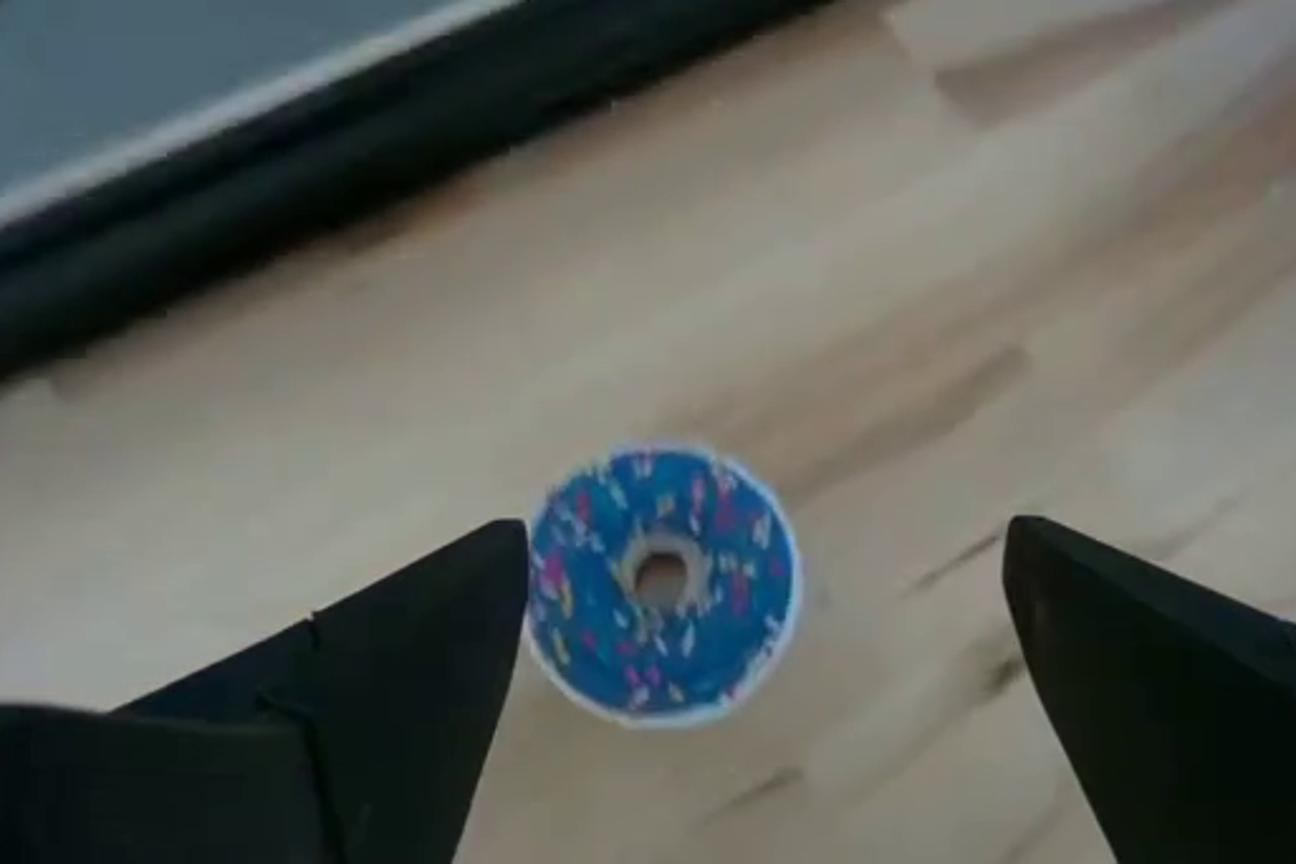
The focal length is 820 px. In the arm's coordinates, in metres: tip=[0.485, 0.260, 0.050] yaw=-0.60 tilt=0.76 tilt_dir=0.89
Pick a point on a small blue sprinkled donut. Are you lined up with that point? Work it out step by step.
Small blue sprinkled donut: at (660, 582)
Going straight down, the gripper lands at: (753, 593)
Error right in the image ≈ -0.015 m
Error up in the image ≈ 0.002 m
Image right, in the arm's axes = (cos(yaw), sin(yaw)) = (cos(-0.60), sin(-0.60)) = (0.825, -0.565)
Image up, in the arm's axes = (-sin(yaw), cos(yaw)) = (0.565, 0.825)
Move = error right · image right + error up · image up = -0.015 · (0.825, -0.565) + 0.002 · (0.565, 0.825) = (-0.011, 0.010) m
New position = tip + move = (0.485, 0.260) + (-0.011, 0.010) = (0.474, 0.270) m
Length of the move = √((-0.011)² + 0.010²) = 0.015 m
Lined up (within 0.02 m)? 0.015 < 0.02, so yes
